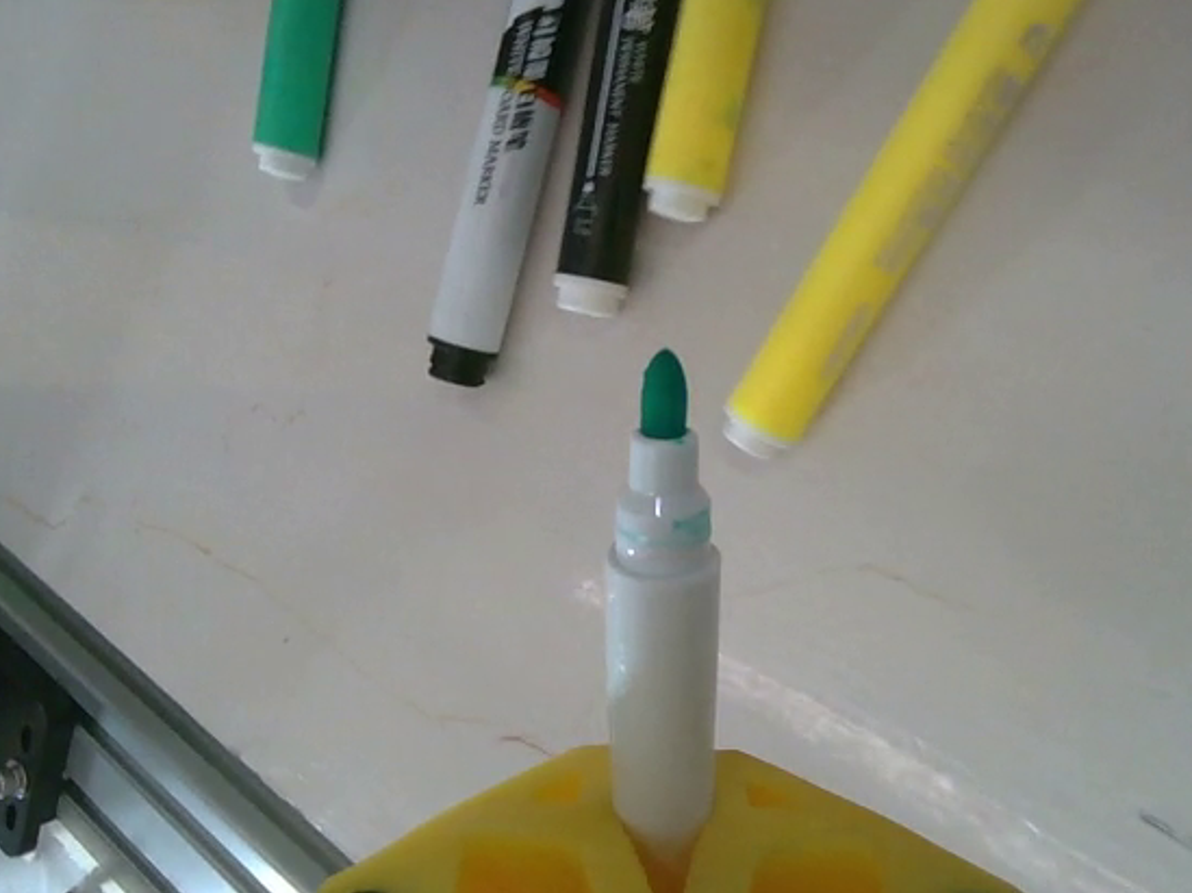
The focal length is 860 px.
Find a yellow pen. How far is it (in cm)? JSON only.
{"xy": [1019, 14], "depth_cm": 13.3}
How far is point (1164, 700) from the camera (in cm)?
14.0
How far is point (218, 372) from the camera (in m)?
0.250
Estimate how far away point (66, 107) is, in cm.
27.8
